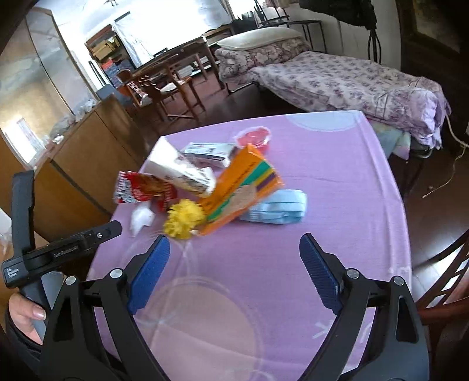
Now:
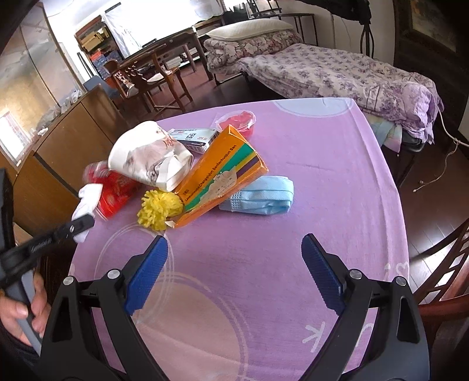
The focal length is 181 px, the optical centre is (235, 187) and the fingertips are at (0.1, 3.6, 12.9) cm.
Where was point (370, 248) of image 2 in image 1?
[374, 253]
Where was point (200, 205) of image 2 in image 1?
[222, 215]
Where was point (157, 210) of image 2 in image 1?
[184, 222]
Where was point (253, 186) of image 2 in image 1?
[271, 199]
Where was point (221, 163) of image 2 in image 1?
[241, 178]
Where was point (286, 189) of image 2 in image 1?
[300, 201]
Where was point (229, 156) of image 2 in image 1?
[248, 172]
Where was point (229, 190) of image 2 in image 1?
[250, 202]
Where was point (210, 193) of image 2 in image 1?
[231, 205]
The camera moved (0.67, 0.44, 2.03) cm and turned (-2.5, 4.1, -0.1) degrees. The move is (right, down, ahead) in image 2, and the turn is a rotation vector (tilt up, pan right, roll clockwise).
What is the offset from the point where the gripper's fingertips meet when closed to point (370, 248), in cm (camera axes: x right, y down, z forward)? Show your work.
In image 1: (374, 253)
Lens distortion: too large to triangulate
Estimated depth ≈ 12.3 cm
Right of the camera ≈ 12.2 cm
Down from the camera ≈ 5.5 cm
Offset = (right, down, depth) - fingertips = (12.2, 5.5, 12.3) - (0.1, 3.6, 12.9) = (12.1, 1.9, -0.6) cm
Between the fingers? no
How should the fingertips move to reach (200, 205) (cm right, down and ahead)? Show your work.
In image 1: (222, 215)
Lens distortion: small
Without the rotation = (222, 215) rotated by (2.5, -4.1, 0.1) degrees = (209, 207)
Parallax in x = 209 - 200 = 9 px, too small to triangulate
Estimated depth ≈ 17.4 cm
Right of the camera = (x - centre x) * depth / focal length = (200 - 235) * 17.4 / 181 = -3.4 cm
Down from the camera = (y - centre y) * depth / focal length = (205 - 187) * 17.4 / 181 = 1.7 cm
Offset = (right, down, depth) - fingertips = (-3.4, 1.7, 17.4) - (0.1, 3.6, 12.9) = (-3.5, -1.9, 4.5) cm
Between the fingers? no
